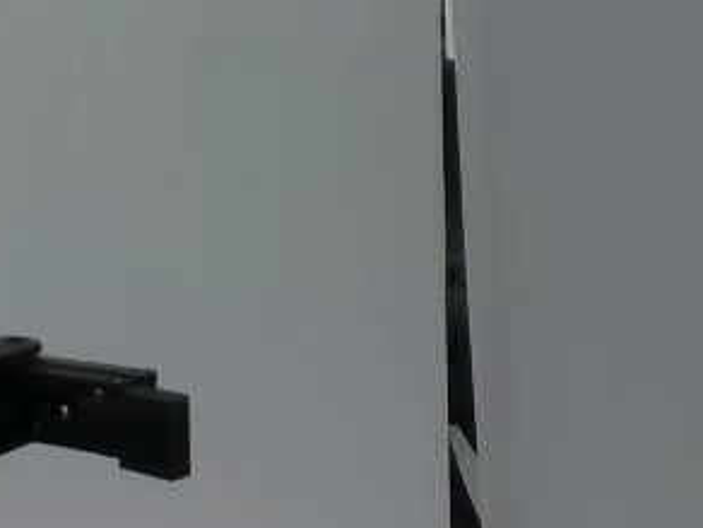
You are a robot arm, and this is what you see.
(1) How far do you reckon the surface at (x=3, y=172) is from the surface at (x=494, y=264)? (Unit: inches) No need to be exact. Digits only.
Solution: 12
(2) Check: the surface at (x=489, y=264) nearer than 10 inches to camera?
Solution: no
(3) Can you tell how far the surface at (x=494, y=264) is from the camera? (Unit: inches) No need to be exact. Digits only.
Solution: 35
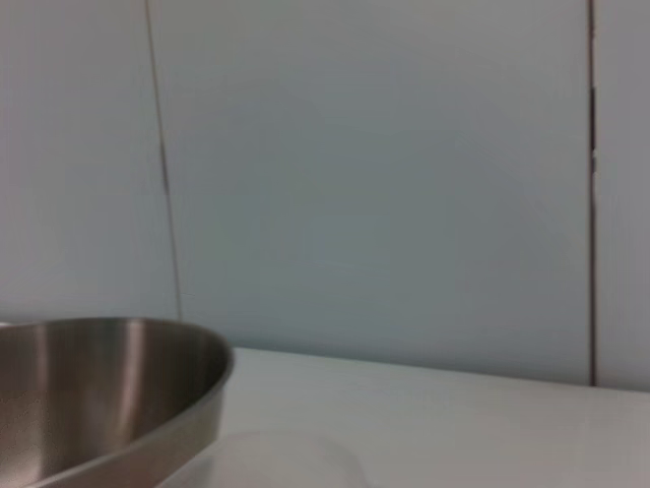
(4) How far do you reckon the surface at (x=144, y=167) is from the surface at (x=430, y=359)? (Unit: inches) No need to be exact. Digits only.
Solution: 14
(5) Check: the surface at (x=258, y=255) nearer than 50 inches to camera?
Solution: yes
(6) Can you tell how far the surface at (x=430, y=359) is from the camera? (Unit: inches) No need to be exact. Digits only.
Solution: 21
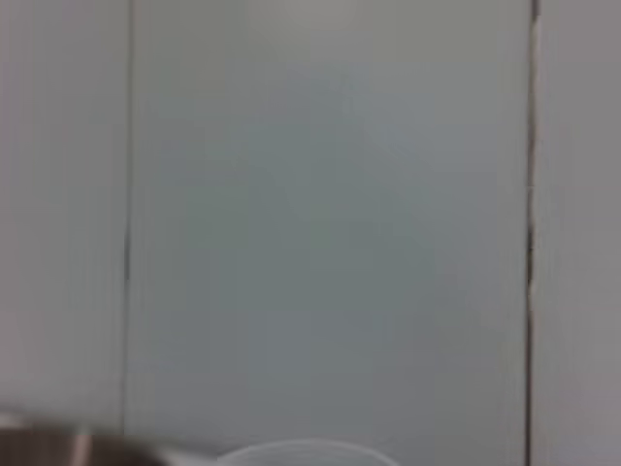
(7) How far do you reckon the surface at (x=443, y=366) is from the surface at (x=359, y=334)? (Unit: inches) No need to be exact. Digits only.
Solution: 3
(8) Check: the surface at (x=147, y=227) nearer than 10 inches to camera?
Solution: no
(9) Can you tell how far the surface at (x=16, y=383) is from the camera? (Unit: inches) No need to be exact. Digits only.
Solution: 26
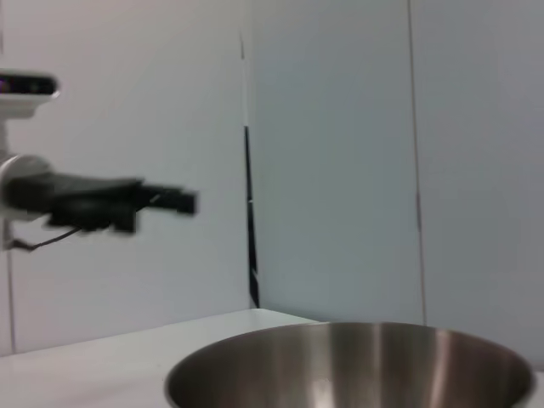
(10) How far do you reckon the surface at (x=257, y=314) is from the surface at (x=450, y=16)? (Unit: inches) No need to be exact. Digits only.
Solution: 22
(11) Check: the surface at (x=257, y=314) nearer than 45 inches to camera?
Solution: yes
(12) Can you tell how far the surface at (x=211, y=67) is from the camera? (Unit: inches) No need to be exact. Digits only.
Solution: 36
